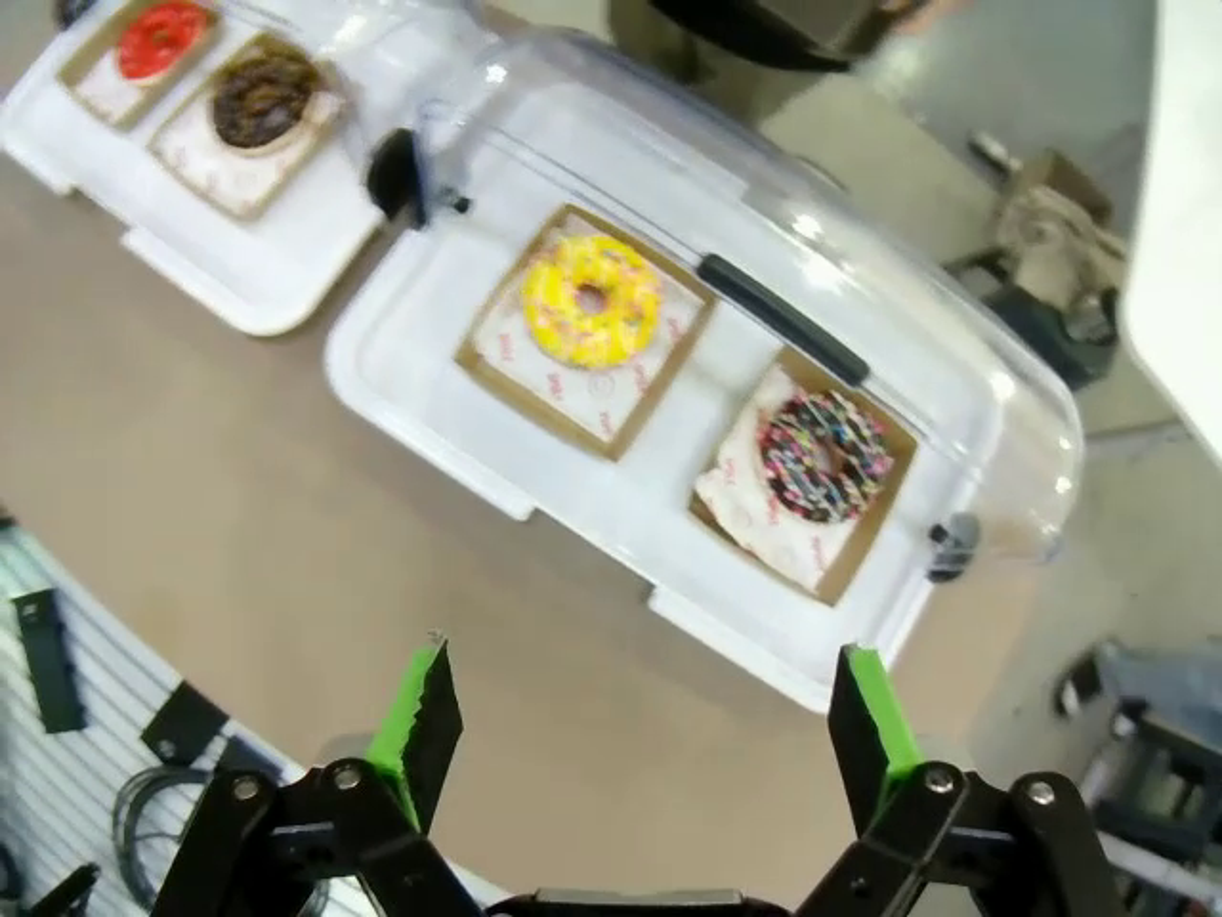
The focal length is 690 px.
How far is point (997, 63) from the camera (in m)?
1.66
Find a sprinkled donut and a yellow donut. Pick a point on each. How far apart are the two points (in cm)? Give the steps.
Sprinkled donut: at (825, 457), depth ≈ 47.6 cm
Yellow donut: at (592, 295), depth ≈ 47.1 cm
Gap in the image plane ≈ 20.0 cm
Depth gap = 47.6 − 47.1 = 0.5 cm
Straight-line distance = √(gap in the image plane² + depth gap²) = √(20.0² + 0.5²) = 20.0 cm
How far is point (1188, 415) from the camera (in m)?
0.63
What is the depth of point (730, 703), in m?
0.49
